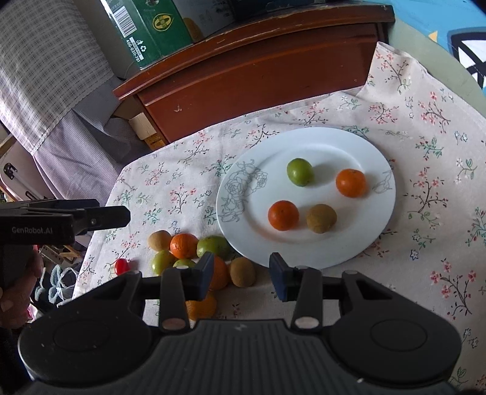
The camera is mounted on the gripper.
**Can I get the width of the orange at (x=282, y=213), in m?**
About 0.030 metres.

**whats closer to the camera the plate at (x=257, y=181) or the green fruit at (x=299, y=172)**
The green fruit.

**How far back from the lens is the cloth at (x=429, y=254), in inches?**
About 5.8 inches.

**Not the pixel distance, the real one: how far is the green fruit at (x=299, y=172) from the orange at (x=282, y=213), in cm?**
About 5.5 centimetres.

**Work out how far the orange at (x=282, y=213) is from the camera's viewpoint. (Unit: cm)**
About 20.9 centimetres.

